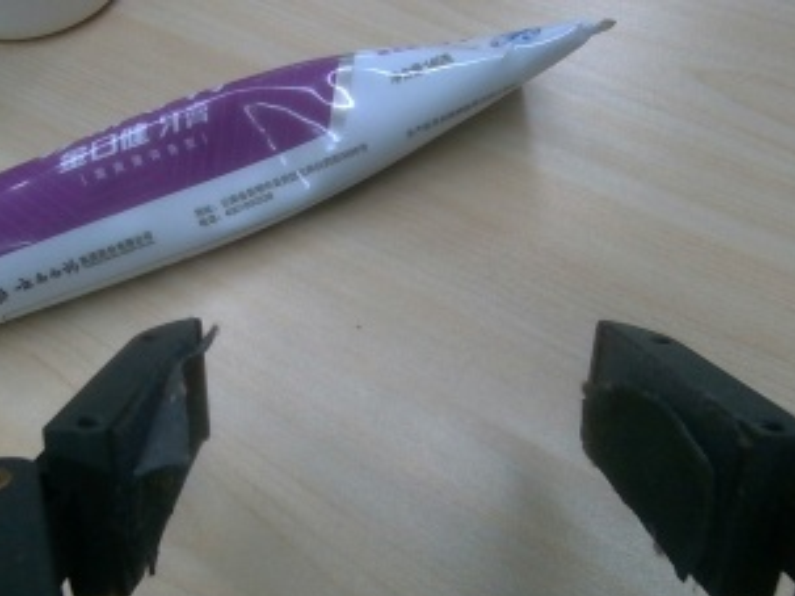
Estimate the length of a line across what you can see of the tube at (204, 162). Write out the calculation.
True size ≈ 3.6 cm
Edges: (180, 99), (233, 236)
Size in pixels = √((233 − 180)² + (236 − 99)²) = 147 px
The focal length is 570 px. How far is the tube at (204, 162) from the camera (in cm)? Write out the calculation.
Depth = focal length × true size / size in pixels = 570 × 3.6 / 147 = 14.0 cm
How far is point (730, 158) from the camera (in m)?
0.163
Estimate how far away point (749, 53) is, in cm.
18.5
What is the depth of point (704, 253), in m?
0.148
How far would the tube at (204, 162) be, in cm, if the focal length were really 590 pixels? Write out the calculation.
Depth = focal length × true size / size in pixels = 590 × 3.6 / 147 = 14.4 cm
